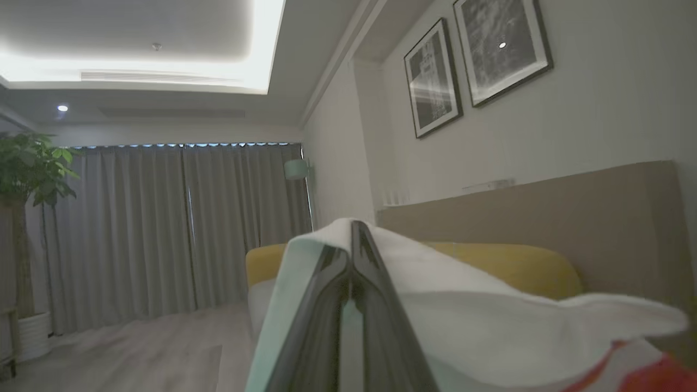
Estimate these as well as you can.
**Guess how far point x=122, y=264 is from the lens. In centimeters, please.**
About 303.8 centimeters.

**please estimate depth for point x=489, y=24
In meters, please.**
Looks like 1.281 meters.

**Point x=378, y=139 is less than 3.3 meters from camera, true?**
yes

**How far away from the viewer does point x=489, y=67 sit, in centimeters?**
I'd say 131.0 centimeters.

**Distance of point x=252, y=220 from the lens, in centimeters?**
Looks like 362.2 centimeters.

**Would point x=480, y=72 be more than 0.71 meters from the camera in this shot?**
yes

